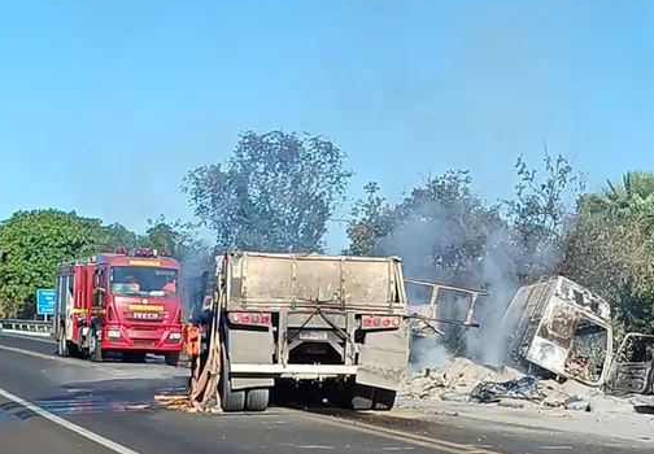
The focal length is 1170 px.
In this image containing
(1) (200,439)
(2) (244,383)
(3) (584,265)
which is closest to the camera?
(1) (200,439)

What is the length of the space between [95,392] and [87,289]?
1249 centimetres

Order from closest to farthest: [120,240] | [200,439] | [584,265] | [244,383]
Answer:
[200,439], [244,383], [584,265], [120,240]

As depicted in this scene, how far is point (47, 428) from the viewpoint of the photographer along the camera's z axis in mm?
15205

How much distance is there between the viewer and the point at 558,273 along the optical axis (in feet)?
88.8

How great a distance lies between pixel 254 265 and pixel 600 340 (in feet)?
26.8

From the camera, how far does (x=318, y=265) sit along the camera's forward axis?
17775mm

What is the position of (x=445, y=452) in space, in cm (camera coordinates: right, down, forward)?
(127, 240, 1243)

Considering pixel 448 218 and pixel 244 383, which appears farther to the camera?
pixel 448 218

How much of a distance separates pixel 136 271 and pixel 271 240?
17.1ft

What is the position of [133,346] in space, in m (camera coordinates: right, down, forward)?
(-5.26, 3.25, 31.49)

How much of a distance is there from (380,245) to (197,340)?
12.9m

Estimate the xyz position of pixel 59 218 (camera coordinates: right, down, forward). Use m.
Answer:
(-18.33, -0.58, 79.51)

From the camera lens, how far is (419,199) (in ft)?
102

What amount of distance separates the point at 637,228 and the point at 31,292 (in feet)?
190

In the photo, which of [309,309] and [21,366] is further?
[21,366]

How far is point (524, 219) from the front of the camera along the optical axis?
2899 cm

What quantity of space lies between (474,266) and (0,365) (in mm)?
12522

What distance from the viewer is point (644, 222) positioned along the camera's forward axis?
90.4 feet

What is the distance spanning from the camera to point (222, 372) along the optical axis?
17.3 m

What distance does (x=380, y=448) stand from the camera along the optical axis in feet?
42.1

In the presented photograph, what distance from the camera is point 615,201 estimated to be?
105 feet
